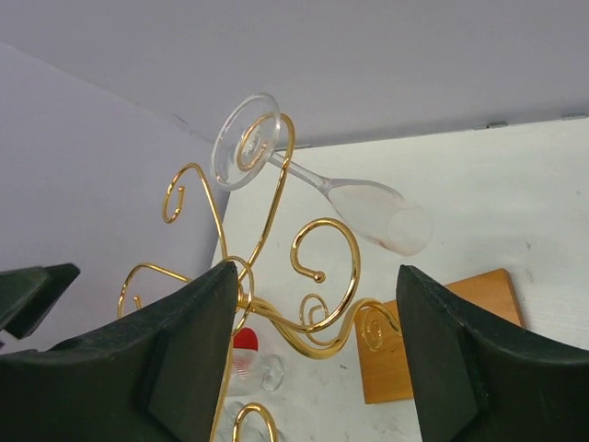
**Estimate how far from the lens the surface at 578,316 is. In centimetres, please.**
About 38.4 cm

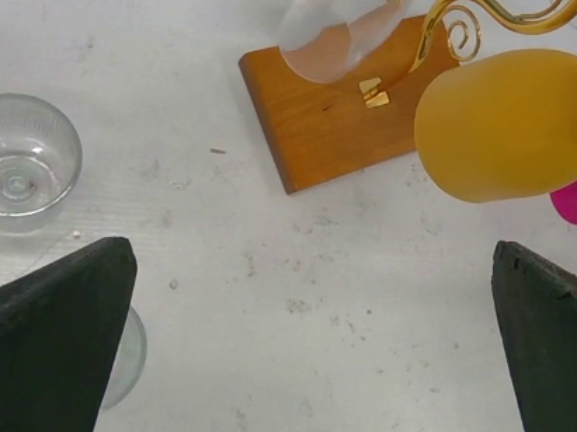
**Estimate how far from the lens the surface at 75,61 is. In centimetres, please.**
About 46.0 cm

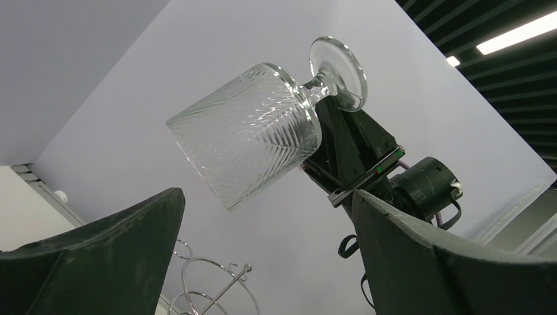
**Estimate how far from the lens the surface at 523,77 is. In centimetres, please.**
About 218.4 cm

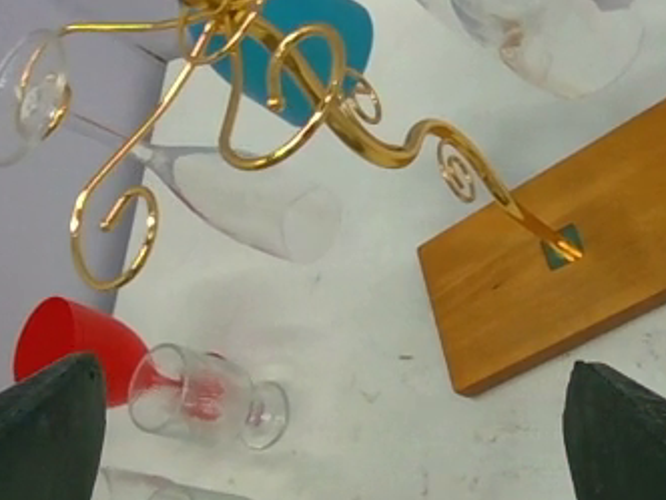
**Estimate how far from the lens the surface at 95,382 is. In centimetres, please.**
About 14.5 cm

